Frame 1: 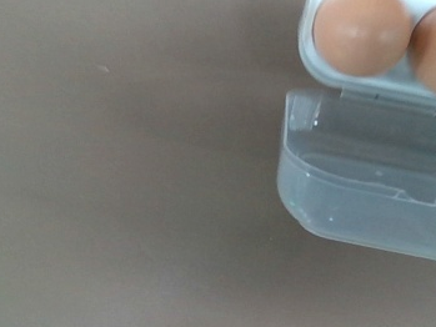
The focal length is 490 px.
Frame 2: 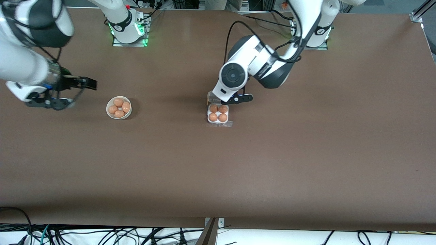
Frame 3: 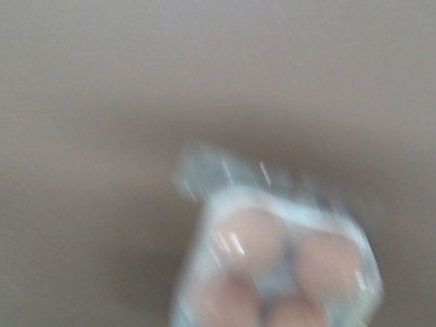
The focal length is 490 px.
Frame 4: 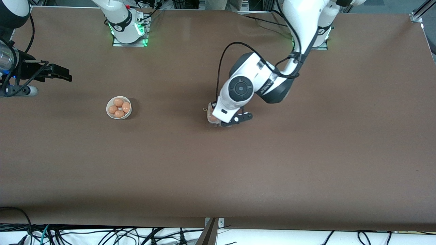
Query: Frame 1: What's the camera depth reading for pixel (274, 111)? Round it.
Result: around 11 inches
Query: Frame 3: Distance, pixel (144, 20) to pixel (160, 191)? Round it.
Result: around 4 inches
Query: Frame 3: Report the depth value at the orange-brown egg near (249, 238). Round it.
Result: around 11 inches
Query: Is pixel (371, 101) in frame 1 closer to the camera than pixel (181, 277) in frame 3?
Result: yes
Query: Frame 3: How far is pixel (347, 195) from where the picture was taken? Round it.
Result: around 12 inches
